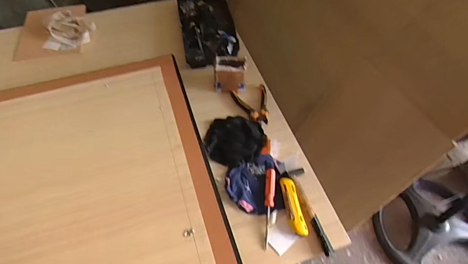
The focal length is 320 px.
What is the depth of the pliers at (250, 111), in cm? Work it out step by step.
Edge pixels: (260, 84), (260, 123)
Physical size across the view ≈ 10.9 cm
Size in the image = 123 − 84 = 39 px
Distance = focal length × physical size ÷ size in the image = 320 × 10.9 ÷ 39 = 89.4 cm
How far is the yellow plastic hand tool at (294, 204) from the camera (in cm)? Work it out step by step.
Edge pixels: (283, 173), (302, 236)
Physical size across the view ≈ 14.7 cm
Size in the image = √((302 − 283)² + (236 − 173)²) = 66 px
Distance = focal length × physical size ÷ size in the image = 320 × 14.7 ÷ 66 = 71.3 cm
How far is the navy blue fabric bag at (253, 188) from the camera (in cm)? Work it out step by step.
Edge pixels: (224, 186), (280, 186)
Physical size across the view ≈ 12.9 cm
Size in the image = 280 − 224 = 56 px
Distance = focal length × physical size ÷ size in the image = 320 × 12.9 ÷ 56 = 73.7 cm
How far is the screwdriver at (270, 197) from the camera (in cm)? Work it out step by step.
Edge pixels: (270, 169), (266, 249)
Physical size across the view ≈ 17.7 cm
Size in the image = √((270 − 266)² + (249 − 169)²) = 80 px
Distance = focal length × physical size ÷ size in the image = 320 × 17.7 ÷ 80 = 70.8 cm
